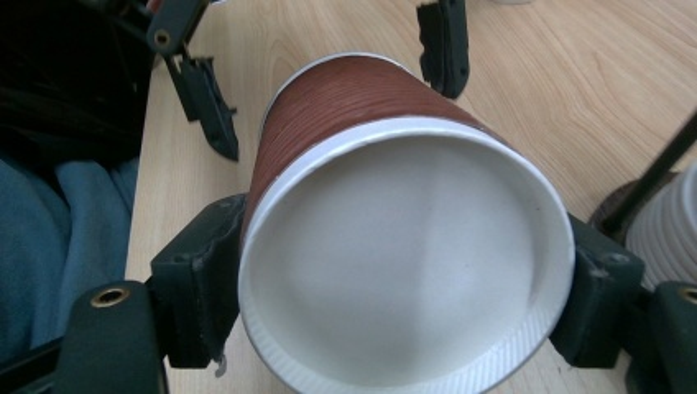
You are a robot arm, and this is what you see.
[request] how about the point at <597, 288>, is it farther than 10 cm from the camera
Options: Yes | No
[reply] No
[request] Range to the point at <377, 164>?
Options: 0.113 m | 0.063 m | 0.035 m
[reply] 0.063 m
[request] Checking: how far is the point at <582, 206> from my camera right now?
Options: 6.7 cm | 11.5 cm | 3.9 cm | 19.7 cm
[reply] 19.7 cm
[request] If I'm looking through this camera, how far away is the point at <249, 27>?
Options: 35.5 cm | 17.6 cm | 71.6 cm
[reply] 35.5 cm
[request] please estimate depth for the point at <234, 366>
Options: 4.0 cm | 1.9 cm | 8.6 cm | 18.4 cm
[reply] 18.4 cm
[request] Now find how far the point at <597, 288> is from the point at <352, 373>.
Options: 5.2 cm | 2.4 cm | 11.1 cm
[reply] 5.2 cm
